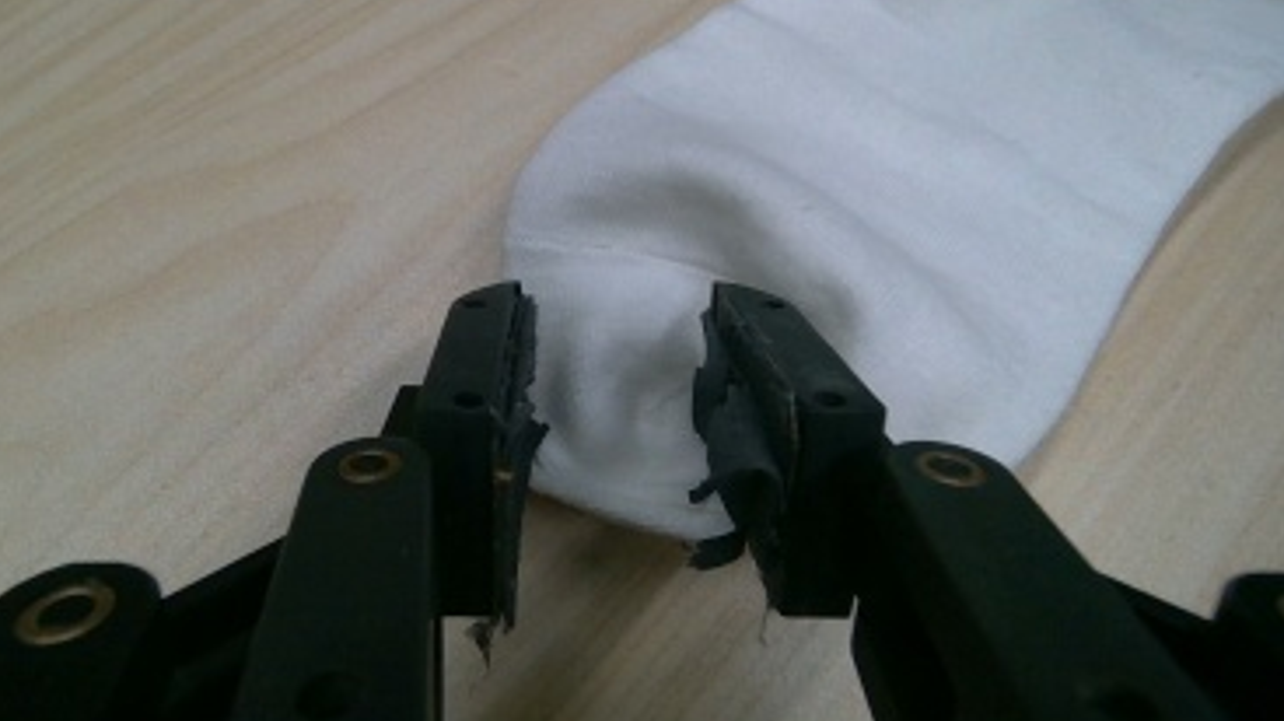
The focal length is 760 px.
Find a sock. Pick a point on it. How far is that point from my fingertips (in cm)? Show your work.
Where the fingertips would meet: pixel (617, 362), depth ~ 11.4 cm
Sock: pixel (911, 148), depth ~ 12.0 cm
Ahead = object depth - fingertip depth = 12.0 - 11.4 = 0.6 cm
Right of the fingertips ~ 4.7 cm
Down from the fingertips ~ -3.3 cm
Total distance = sqrt(ahead**2 + right**2 + down**2) = sqrt(0.6**2 + 4.7**2 + (-3.3)**2) = 5.8 cm
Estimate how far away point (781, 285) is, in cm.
10.2
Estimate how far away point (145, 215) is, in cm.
12.8
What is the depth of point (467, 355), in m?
0.081
